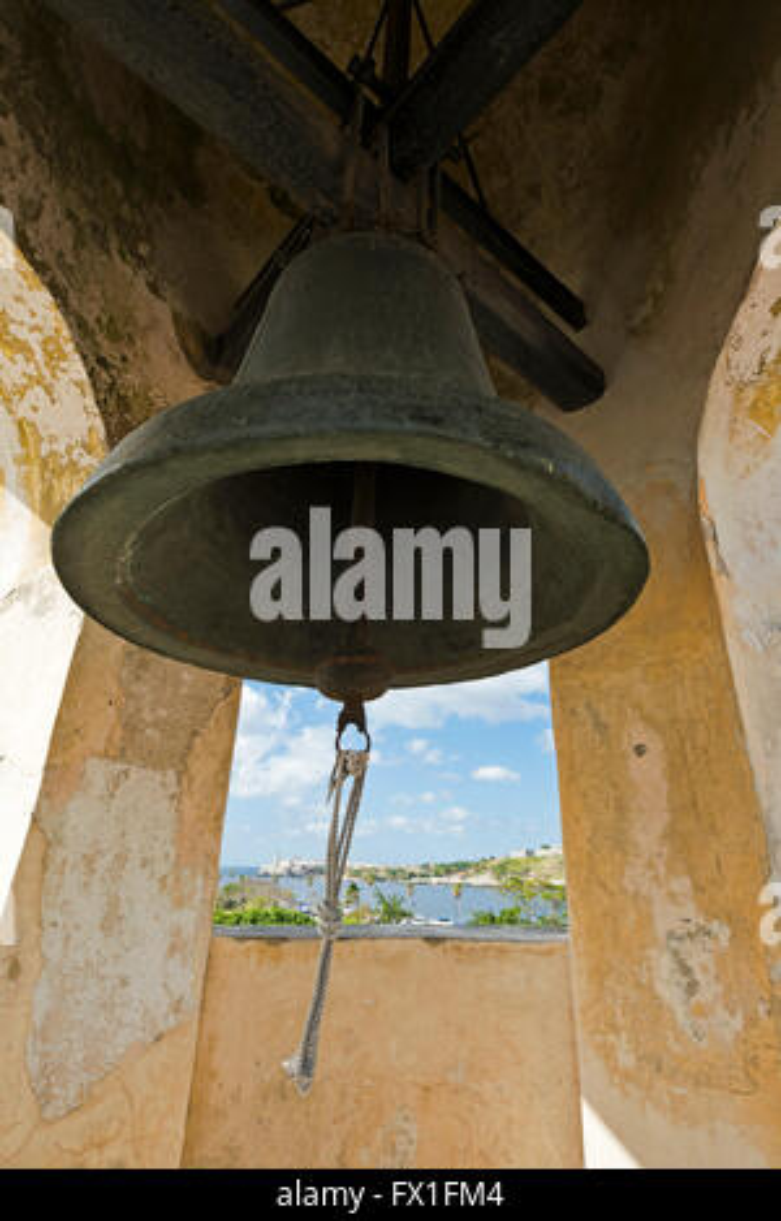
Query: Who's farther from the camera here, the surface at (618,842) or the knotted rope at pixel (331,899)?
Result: That would be the surface at (618,842).
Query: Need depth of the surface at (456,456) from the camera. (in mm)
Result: About 888 mm from the camera.
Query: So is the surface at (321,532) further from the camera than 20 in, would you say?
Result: Yes
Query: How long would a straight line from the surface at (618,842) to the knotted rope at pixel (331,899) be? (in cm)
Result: Approximately 77.5 cm.
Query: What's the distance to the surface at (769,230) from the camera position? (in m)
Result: Looks like 1.541 m.
